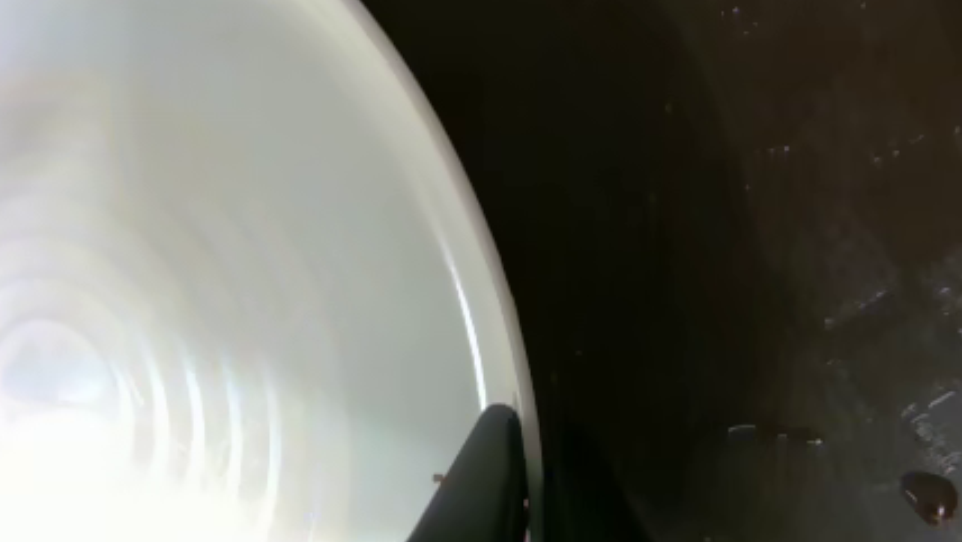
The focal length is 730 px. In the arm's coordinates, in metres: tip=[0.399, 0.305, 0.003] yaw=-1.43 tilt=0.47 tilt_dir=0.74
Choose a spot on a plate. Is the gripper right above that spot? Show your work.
Plate: pixel (113, 228)
Where the gripper would land: (552, 413)
Error right in the picture: about -0.081 m
Error up in the picture: about 0.024 m
Picture right, in the arm's axes = (cos(yaw), sin(yaw)) = (cos(-1.43), sin(-1.43)) = (0.140, -0.990)
Picture up, in the arm's axes = (-sin(yaw), cos(yaw)) = (0.990, 0.140)
Move = error right * picture right + error up * picture up = -0.081 * (0.140, -0.990) + 0.024 * (0.990, 0.140) = (0.012, 0.084) m
Goal = tip + move = (0.399, 0.305) + (0.012, 0.084) = (0.411, 0.389) m
Length of the move = sqrt(0.012^2 + 0.084^2) = 0.085 m
Lined up (within 0.02 m)? 0.085 >= 0.02, so no
